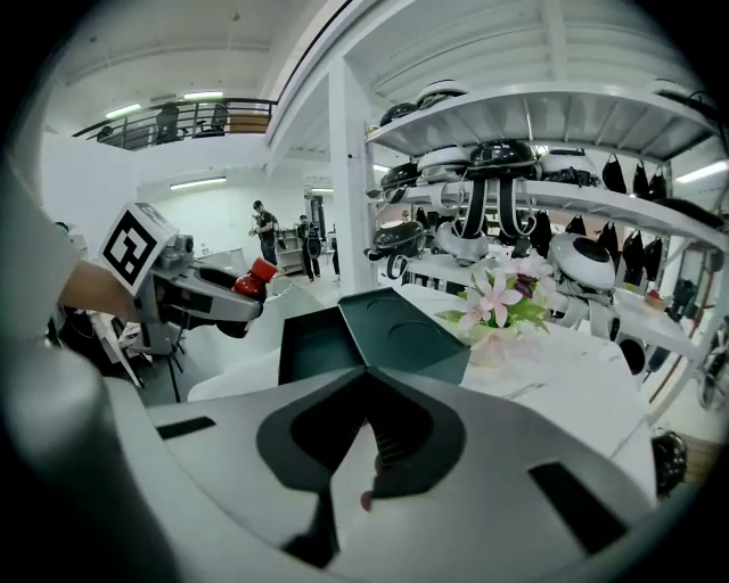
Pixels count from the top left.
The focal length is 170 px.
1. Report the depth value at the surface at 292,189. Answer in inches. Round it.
approximately 158 in
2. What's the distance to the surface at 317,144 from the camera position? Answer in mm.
approximately 2738 mm
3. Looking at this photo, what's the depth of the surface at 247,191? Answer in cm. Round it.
approximately 341 cm
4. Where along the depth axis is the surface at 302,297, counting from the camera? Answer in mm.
approximately 2630 mm
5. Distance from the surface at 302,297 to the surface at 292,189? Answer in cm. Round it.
approximately 319 cm
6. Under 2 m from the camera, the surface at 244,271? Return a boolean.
false
